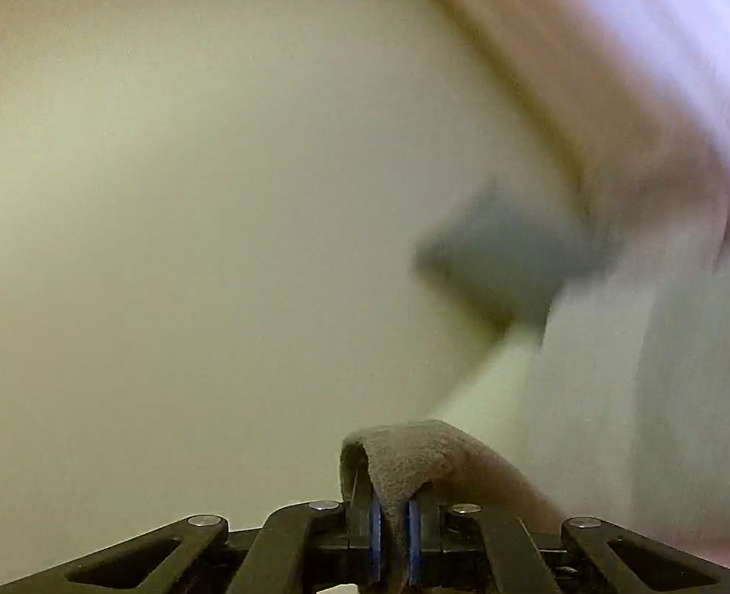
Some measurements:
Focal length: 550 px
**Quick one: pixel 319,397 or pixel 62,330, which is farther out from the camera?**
Pixel 319,397

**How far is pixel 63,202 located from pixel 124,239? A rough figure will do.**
Around 16 cm

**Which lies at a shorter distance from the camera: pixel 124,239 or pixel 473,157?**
Pixel 124,239

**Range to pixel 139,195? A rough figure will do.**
Around 106 cm

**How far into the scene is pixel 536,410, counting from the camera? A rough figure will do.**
Around 97 cm

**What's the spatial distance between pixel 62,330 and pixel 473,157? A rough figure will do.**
Around 114 cm

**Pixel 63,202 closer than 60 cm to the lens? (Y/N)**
N

